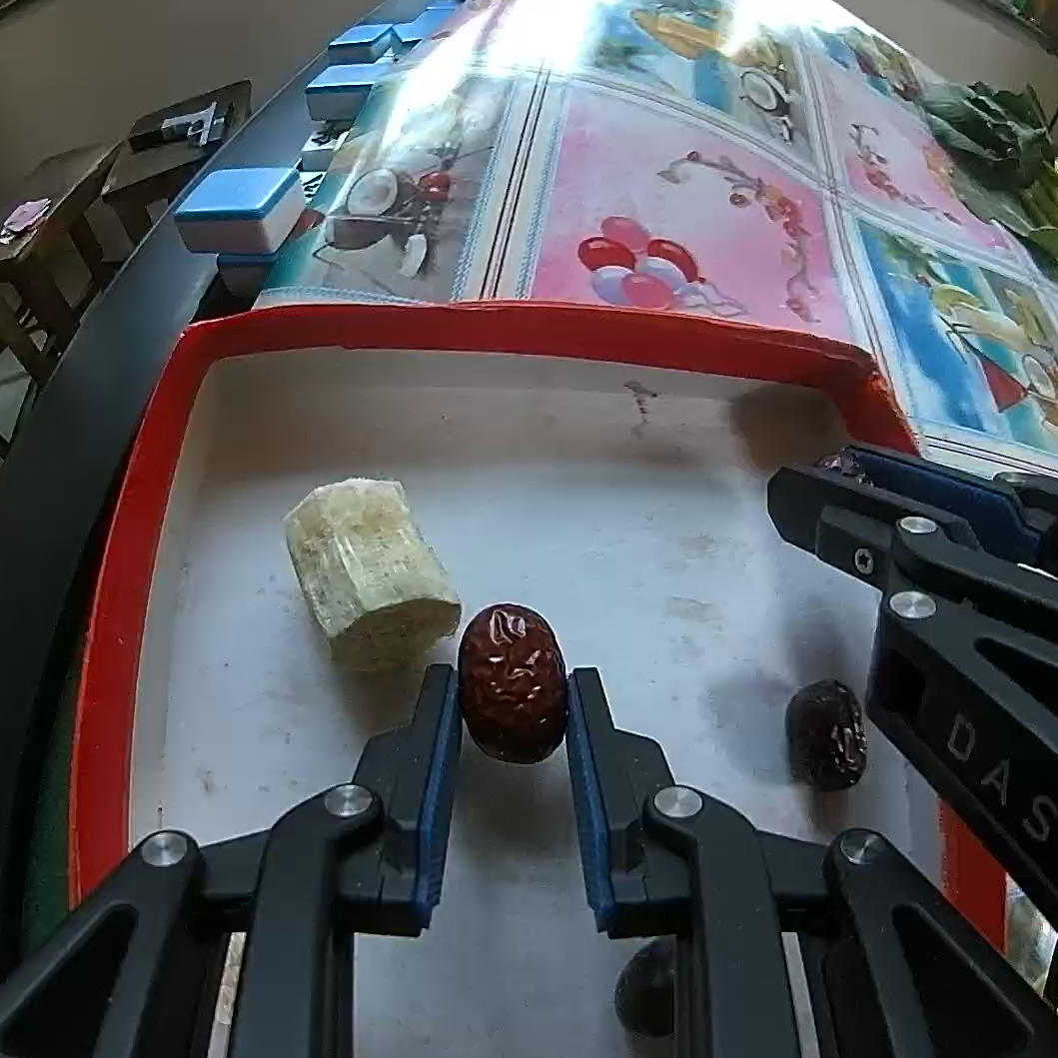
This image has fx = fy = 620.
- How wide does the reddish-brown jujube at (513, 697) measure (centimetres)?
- 2.1 cm
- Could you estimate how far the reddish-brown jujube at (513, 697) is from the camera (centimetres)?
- 11.1 cm
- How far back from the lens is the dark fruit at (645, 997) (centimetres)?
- 9.2 cm
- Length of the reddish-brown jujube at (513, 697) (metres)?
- 0.032 m
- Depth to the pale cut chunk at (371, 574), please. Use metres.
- 0.120 m
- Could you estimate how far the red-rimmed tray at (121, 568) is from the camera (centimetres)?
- 12.1 cm
